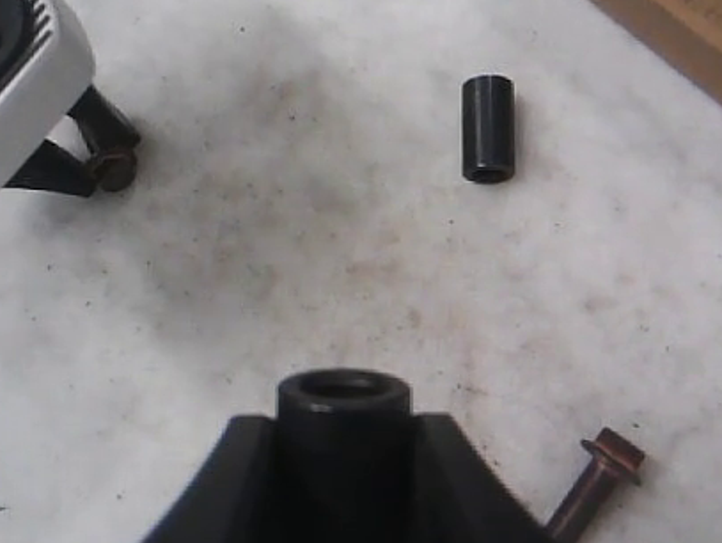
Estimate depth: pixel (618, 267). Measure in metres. 0.286 metres
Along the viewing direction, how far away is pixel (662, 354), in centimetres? 27.7 centimetres
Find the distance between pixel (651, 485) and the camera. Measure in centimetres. 27.0 centimetres
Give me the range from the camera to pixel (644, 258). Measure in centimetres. 28.5 centimetres
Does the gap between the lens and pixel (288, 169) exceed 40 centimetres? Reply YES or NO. NO
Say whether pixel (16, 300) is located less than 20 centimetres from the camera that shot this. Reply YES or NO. NO
